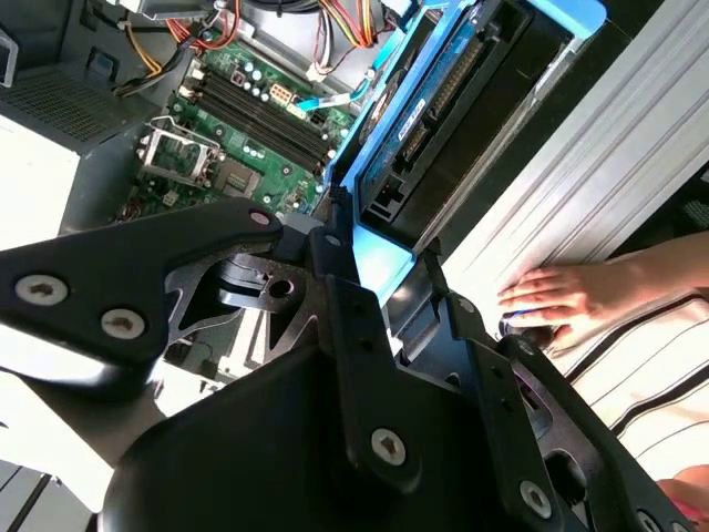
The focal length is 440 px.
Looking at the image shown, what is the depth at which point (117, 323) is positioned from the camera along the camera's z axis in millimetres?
66

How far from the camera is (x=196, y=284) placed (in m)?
0.094

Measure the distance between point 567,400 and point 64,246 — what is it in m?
0.111

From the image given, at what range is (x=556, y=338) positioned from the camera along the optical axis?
529mm

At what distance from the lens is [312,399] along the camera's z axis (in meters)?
0.074

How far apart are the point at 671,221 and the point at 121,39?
27.51 inches

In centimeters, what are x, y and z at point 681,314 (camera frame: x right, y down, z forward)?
(42.2, 6.5, 55.5)

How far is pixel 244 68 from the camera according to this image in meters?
0.393

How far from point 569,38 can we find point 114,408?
0.139 meters

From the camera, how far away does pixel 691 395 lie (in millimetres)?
542

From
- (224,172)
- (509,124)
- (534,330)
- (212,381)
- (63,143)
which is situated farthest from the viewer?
(534,330)

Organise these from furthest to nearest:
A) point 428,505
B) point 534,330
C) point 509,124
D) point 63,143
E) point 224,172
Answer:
point 534,330 > point 224,172 > point 63,143 > point 509,124 > point 428,505

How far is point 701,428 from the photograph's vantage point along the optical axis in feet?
1.718

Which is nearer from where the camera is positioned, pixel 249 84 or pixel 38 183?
pixel 38 183

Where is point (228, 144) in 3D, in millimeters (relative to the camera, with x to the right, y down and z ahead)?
(-124, -119, 436)

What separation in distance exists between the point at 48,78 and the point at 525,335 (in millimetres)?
540

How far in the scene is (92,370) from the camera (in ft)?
0.201

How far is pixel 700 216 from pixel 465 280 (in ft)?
1.294

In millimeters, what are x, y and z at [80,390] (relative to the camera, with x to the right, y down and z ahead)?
(-39, 18, 63)

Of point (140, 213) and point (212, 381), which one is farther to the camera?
point (140, 213)

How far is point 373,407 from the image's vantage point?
0.229 ft

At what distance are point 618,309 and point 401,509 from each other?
1.736 feet
